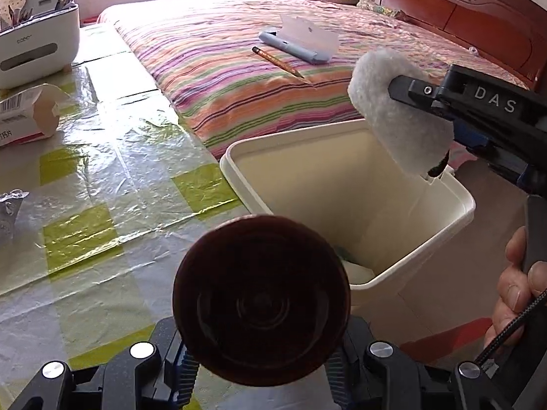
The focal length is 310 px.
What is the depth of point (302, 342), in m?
0.085
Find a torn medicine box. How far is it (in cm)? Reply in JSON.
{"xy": [11, 120], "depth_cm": 22.6}
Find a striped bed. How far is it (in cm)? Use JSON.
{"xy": [258, 93], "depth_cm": 38.7}
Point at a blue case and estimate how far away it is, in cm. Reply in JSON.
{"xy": [302, 51], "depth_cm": 47.2}
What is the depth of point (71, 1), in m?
0.399
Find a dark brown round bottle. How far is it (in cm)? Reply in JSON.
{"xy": [261, 306], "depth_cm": 9.0}
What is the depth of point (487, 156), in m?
0.169
